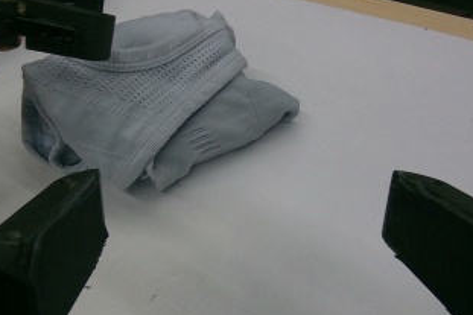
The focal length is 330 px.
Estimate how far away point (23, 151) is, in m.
0.27
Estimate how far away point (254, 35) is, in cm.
35.8
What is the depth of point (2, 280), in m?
0.06
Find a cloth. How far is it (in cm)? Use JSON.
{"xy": [108, 108], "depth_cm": 21.3}
